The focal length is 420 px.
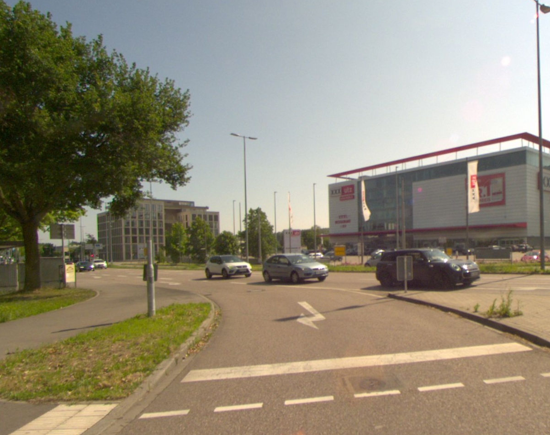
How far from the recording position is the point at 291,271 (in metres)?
20.8

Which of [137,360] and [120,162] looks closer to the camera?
[137,360]

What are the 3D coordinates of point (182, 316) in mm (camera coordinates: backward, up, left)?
(-10917, -2469, 2129)

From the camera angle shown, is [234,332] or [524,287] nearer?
[234,332]

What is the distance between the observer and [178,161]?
70.8 feet

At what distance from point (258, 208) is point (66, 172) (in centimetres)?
6048

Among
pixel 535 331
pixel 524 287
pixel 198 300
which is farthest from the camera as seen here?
pixel 198 300

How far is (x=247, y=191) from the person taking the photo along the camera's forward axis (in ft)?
133

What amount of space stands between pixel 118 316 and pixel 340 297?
21.8ft

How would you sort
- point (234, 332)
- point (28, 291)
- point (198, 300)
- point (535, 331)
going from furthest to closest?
point (28, 291), point (198, 300), point (234, 332), point (535, 331)

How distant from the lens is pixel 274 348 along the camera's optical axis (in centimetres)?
737

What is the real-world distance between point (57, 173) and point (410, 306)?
11.9 meters

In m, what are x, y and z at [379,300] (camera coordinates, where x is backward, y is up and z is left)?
(-12.66, -2.62, -3.36)

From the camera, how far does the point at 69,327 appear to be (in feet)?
37.9

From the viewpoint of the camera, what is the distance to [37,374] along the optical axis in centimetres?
697

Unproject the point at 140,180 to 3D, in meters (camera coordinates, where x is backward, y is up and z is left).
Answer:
(-18.14, 1.32, 4.88)

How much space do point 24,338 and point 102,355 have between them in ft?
12.4

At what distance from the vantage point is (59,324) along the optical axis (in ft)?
39.7

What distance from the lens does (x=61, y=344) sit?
31.1 ft

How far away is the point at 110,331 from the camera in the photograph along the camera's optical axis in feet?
33.5

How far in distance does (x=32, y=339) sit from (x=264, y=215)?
6635 centimetres

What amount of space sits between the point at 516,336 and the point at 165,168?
1549 centimetres

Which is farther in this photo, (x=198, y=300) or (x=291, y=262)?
(x=291, y=262)
